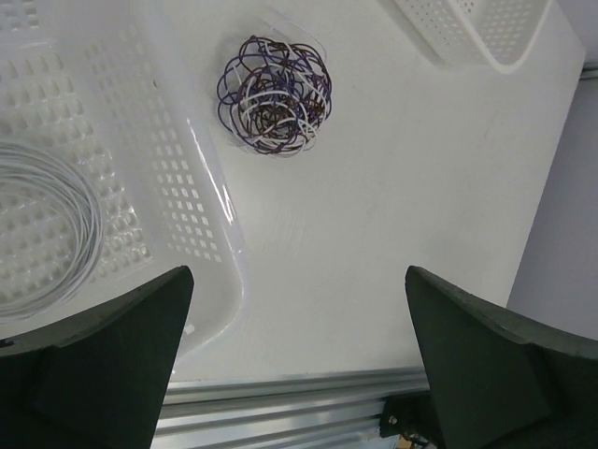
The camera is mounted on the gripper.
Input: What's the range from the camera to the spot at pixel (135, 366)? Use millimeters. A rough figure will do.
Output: 101mm
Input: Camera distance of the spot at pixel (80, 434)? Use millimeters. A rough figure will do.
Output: 79mm
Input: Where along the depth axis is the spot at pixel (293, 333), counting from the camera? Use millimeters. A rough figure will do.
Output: 457mm
